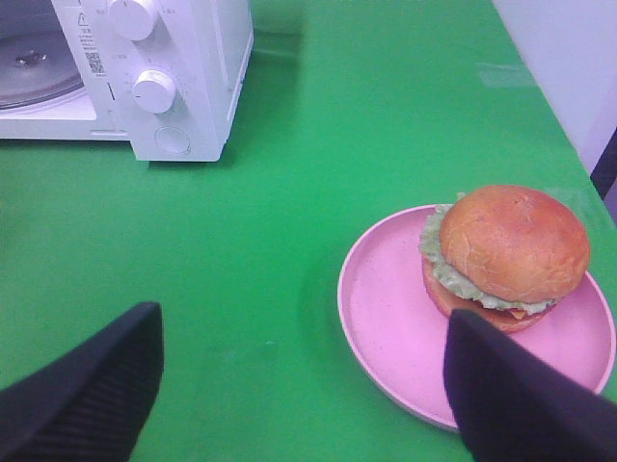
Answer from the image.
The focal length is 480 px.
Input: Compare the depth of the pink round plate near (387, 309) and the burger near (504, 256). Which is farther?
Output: the pink round plate
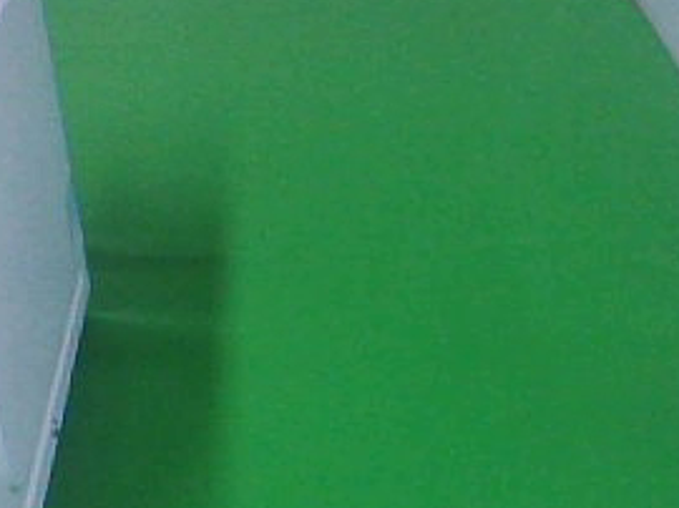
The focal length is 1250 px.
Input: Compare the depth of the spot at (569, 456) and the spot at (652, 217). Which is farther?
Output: the spot at (652, 217)
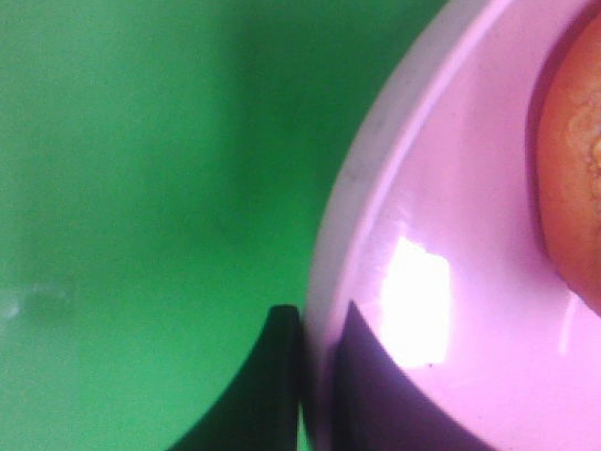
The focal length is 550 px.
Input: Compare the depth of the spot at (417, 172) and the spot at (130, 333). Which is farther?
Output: the spot at (130, 333)
